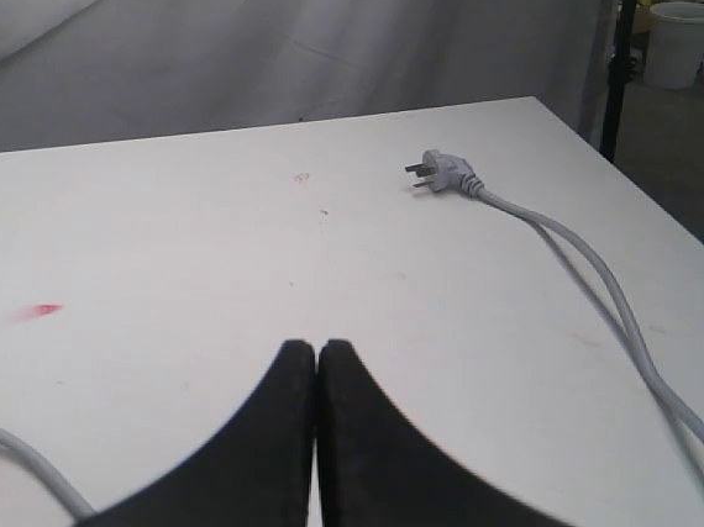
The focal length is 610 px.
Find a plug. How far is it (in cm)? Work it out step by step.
Pixel: (441, 172)
Edges: (410, 165), (481, 180)
Span in pixels = √((481 - 410)² + (180 - 165)²) = 73 px
Real span ≈ 6.1 cm
Distance = focal length × real span / span in pixels = 610 × 6.1 / 73 = 51.0 cm
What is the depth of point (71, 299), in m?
0.436
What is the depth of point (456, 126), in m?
0.637
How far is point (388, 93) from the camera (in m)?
0.959
